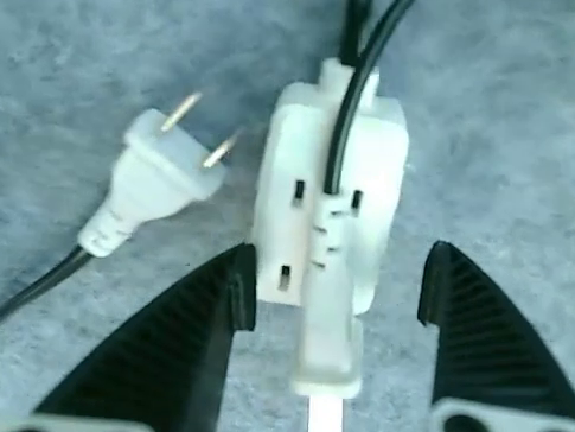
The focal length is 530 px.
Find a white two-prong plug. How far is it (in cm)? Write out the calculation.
Position in the image: (160, 170)
Opposite edges: (125, 134), (171, 215)
Span in pixels = sqrt((171 - 125)**2 + (215 - 134)**2) = 93 px
Actual span ~ 2.4 cm
Distance = focal length * actual span / span in pixels = 530 * 2.4 / 93 = 13.7 cm
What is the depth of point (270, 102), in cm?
12.9
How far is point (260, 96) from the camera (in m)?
0.129
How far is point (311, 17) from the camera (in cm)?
12.0
